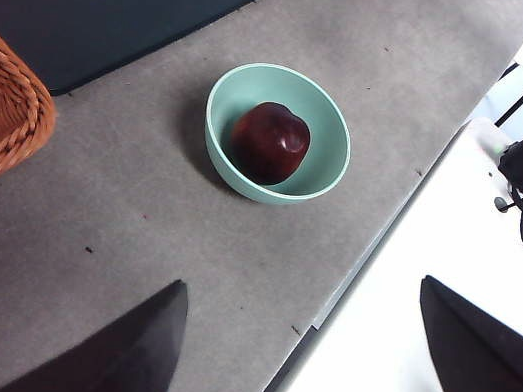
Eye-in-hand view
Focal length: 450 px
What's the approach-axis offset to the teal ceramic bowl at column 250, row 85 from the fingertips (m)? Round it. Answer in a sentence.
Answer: Ignoring sideways offset, the teal ceramic bowl at column 250, row 85 is ahead of the fingertips along the gripper's pointing direction by 0.28 meters.
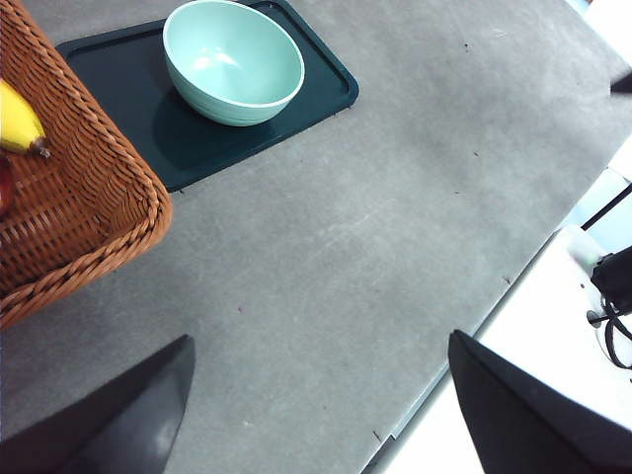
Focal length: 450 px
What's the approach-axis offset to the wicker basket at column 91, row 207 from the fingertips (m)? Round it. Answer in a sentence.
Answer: Ignoring sideways offset, the wicker basket at column 91, row 207 is ahead of the fingertips along the gripper's pointing direction by 0.21 meters.
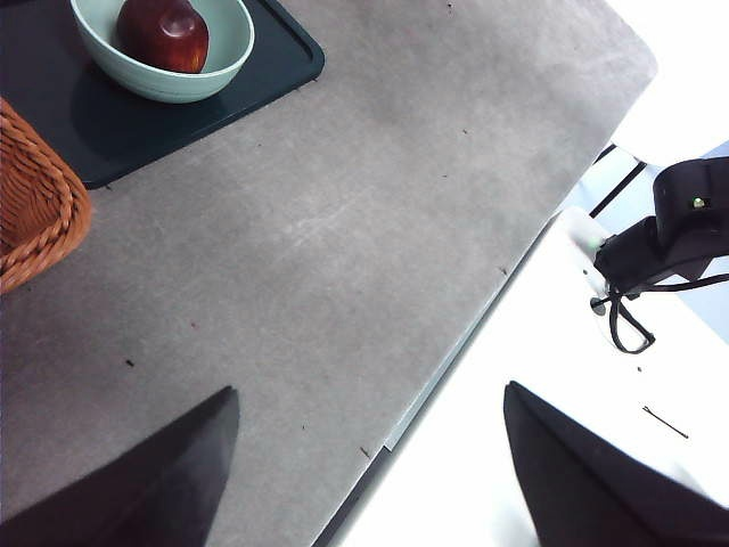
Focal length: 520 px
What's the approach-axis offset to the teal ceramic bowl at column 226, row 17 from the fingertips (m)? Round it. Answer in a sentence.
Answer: Ignoring sideways offset, the teal ceramic bowl at column 226, row 17 is ahead of the fingertips along the gripper's pointing direction by 0.34 meters.
